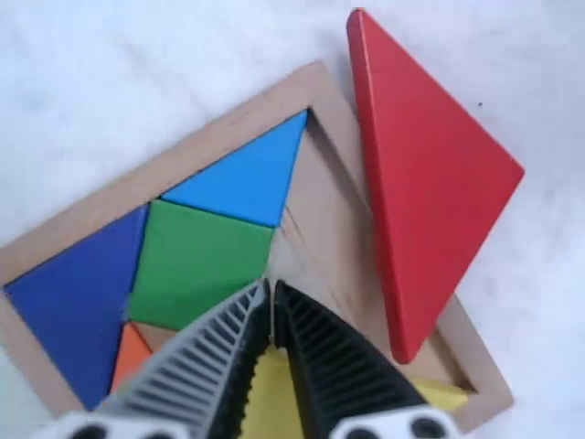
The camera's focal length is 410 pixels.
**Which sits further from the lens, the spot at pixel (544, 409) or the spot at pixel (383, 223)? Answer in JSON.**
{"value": "spot at pixel (544, 409)"}

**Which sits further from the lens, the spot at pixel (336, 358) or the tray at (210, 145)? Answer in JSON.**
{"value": "tray at (210, 145)"}

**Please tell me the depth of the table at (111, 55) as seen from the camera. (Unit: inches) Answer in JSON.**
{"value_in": 4.8}

